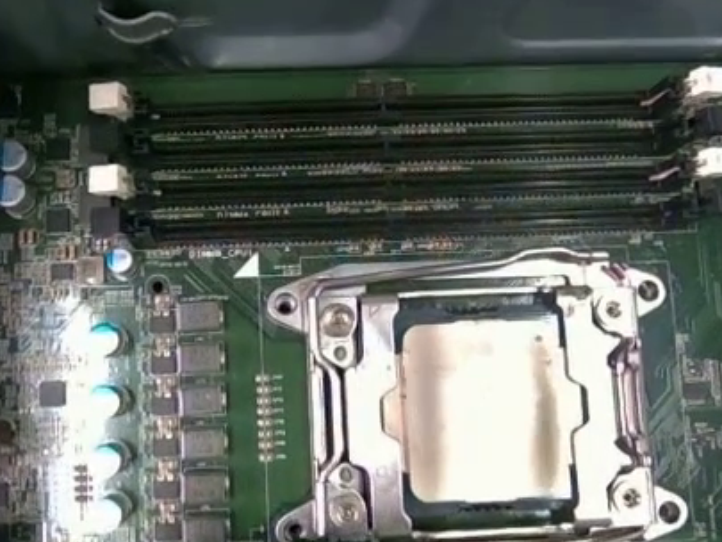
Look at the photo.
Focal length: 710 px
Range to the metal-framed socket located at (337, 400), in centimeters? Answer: The metal-framed socket located at (337, 400) sits about 17.4 centimeters away.
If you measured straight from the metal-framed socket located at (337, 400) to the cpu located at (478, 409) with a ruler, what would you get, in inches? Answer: Straight line: 1.4 inches.
